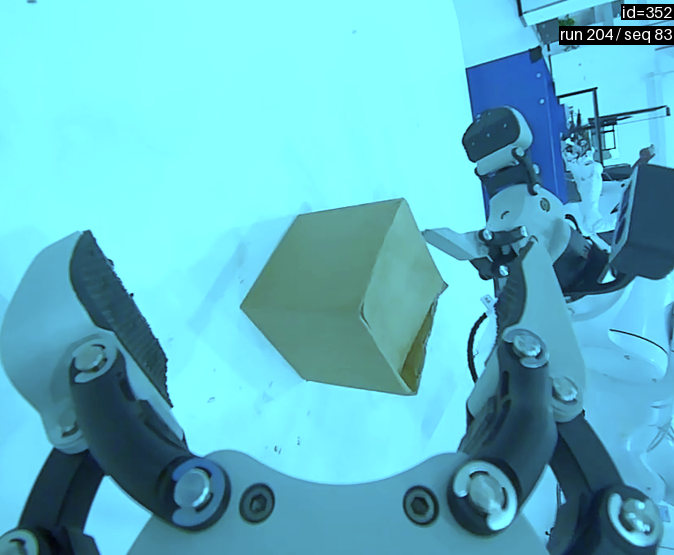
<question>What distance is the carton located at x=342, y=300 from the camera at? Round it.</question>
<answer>Roughly 7 in from the viewpoint.</answer>
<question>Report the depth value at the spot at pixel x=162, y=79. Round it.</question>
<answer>The spot at pixel x=162, y=79 sits about 7 in away.</answer>
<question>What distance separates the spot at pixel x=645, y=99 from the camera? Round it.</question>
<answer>I'd say 203 in.</answer>
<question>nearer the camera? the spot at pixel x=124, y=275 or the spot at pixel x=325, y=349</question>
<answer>Pretty sure it's the spot at pixel x=124, y=275.</answer>
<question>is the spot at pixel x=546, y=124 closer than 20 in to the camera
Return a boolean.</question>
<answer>False</answer>
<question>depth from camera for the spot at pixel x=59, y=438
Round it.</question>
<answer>I'd say 3 in.</answer>
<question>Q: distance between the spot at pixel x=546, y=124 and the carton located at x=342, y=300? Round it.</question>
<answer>They're about 28 in apart.</answer>
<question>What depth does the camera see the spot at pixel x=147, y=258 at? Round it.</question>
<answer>Roughly 7 in from the viewpoint.</answer>
